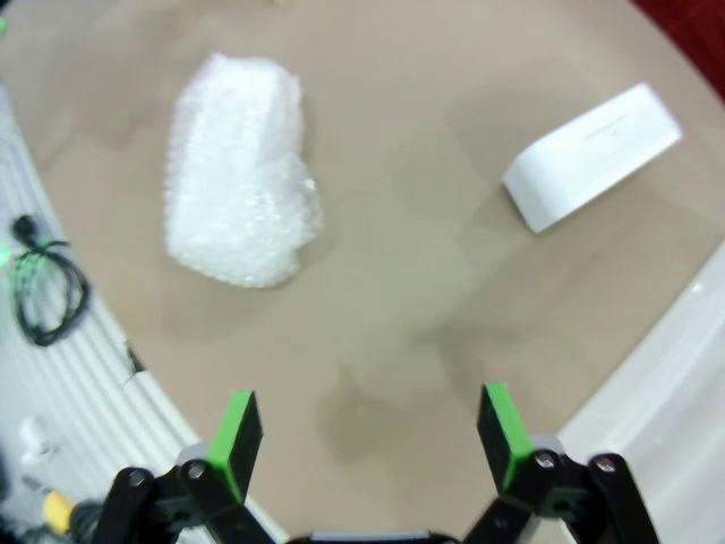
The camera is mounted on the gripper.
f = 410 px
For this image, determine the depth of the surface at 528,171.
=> Approximately 9 inches.
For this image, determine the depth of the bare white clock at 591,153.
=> Approximately 9 inches.
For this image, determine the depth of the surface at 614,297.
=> Approximately 11 inches.
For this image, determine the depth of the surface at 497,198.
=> Approximately 12 inches.
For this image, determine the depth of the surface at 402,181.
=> Approximately 12 inches.
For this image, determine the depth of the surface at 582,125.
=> Approximately 9 inches.
